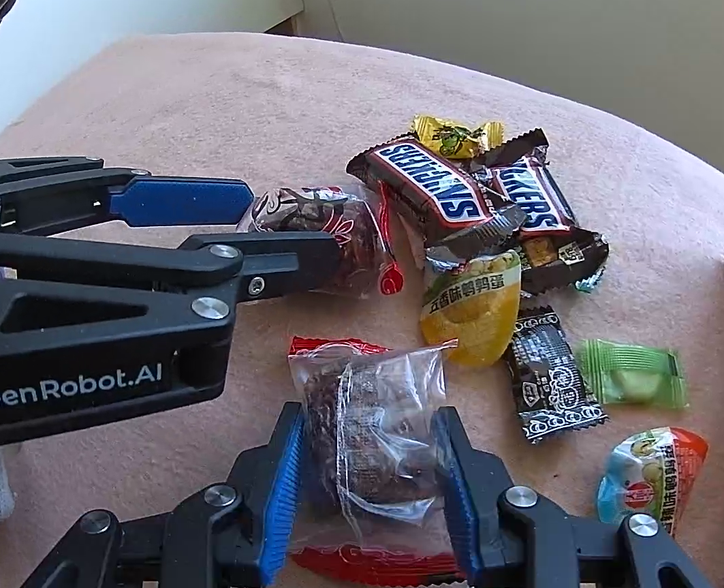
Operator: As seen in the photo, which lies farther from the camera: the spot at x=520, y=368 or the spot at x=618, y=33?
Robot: That's the spot at x=618, y=33.
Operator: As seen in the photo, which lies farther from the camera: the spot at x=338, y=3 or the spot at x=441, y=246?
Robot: My answer is the spot at x=338, y=3.
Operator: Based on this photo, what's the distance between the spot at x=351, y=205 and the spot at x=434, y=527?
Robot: About 10.3 centimetres apart.
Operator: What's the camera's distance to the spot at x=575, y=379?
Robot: Maybe 11.9 centimetres.
